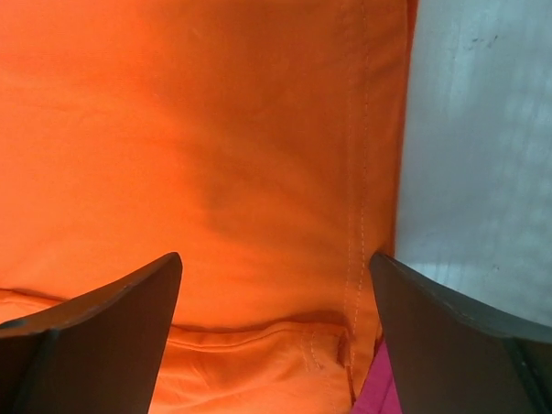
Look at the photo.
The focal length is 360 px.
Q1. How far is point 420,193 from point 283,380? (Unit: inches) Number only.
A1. 5.0

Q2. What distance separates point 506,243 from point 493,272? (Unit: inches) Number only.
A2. 0.6

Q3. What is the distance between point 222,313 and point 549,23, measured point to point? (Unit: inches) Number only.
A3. 7.3

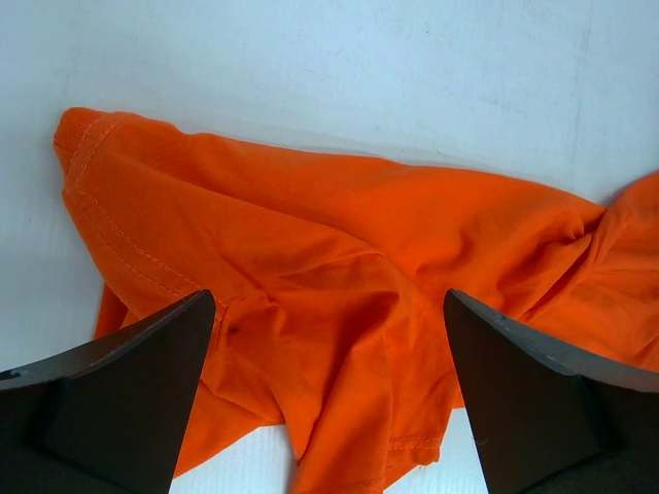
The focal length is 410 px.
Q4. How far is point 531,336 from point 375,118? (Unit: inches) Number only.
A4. 7.8

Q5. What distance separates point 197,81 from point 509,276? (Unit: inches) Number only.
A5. 9.8

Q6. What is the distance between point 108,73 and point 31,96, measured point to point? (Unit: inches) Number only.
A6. 1.4

